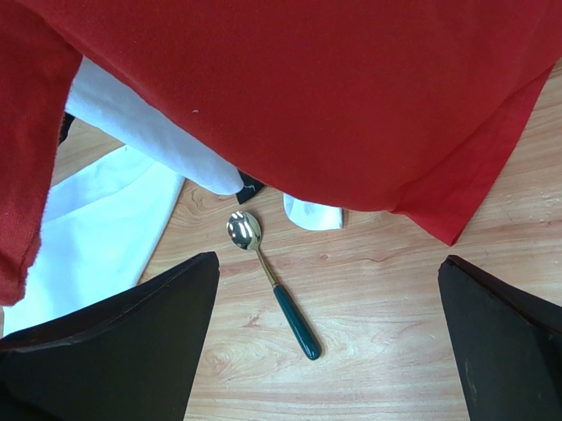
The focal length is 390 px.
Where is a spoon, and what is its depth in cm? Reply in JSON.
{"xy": [273, 282], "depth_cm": 42.1}
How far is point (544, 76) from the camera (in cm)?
33.3
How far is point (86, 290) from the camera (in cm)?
57.3
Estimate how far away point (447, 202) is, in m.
0.349
